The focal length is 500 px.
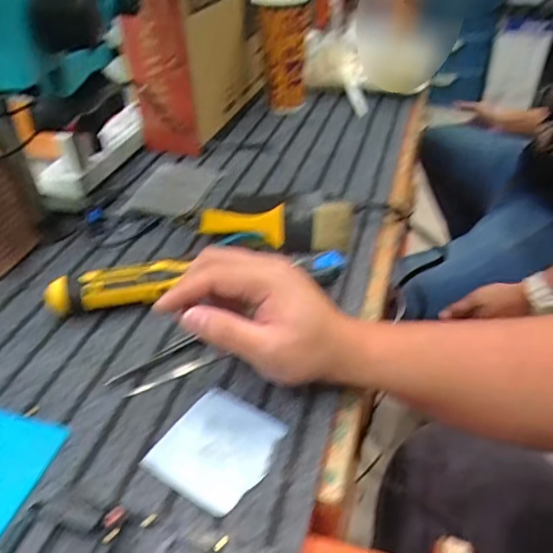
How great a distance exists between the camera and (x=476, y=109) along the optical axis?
133.5 cm

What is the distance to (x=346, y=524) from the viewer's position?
105.5cm

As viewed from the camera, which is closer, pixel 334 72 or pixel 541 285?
pixel 541 285

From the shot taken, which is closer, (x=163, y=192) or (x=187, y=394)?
(x=187, y=394)

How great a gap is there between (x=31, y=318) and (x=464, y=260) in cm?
67.9

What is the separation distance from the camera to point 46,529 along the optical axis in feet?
1.00

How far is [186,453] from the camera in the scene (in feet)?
1.18

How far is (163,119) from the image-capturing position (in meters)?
0.68

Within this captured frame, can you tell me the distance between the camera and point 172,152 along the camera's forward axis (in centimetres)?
72.6

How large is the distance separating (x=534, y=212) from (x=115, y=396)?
2.475 feet

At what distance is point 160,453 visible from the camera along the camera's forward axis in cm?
35.8

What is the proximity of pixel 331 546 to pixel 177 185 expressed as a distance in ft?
1.55

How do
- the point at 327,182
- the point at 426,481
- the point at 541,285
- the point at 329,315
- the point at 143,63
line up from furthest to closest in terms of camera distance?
the point at 327,182 → the point at 541,285 → the point at 143,63 → the point at 426,481 → the point at 329,315

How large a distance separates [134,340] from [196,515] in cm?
17.4

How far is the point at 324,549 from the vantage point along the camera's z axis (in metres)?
0.33

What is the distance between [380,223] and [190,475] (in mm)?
358

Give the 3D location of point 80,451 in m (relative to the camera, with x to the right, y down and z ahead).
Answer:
(-0.142, 0.127, 0.358)

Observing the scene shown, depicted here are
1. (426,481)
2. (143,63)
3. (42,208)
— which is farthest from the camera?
(143,63)

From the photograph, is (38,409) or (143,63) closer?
(38,409)

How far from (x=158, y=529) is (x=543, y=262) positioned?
772 mm

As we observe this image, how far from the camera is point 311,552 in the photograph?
324mm

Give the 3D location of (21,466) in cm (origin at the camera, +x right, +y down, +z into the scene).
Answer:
(-18.0, 13.4, 34.9)

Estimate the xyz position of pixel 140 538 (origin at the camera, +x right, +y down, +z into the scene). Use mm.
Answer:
(-85, 163, 306)
